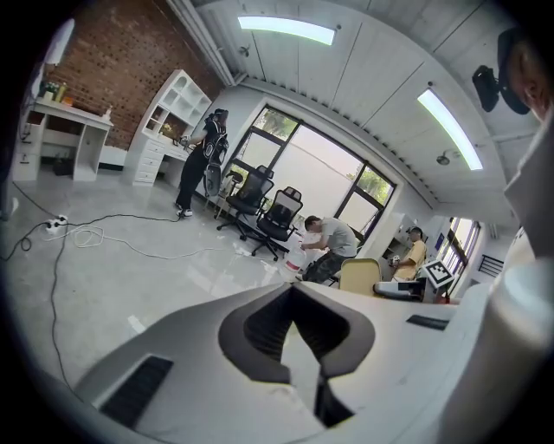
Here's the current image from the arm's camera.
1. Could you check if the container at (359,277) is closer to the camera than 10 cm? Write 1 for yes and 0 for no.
0
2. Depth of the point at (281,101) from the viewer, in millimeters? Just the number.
1918
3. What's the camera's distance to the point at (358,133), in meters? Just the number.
1.854
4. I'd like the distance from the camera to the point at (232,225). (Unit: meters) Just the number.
2.065
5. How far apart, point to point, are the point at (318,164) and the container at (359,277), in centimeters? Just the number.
240.5
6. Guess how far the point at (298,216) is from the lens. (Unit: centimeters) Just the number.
249.1
